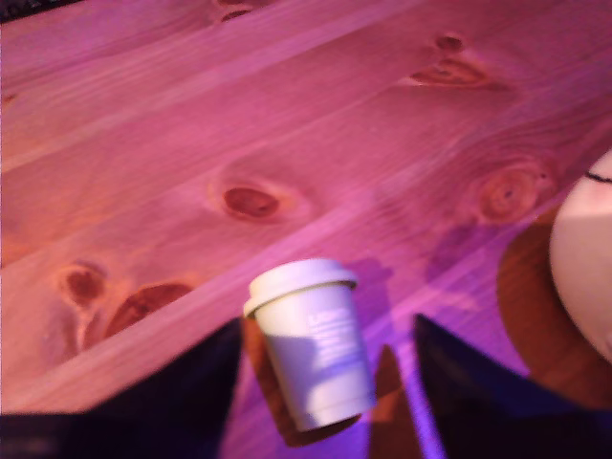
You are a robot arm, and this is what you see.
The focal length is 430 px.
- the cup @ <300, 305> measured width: 26 millimetres
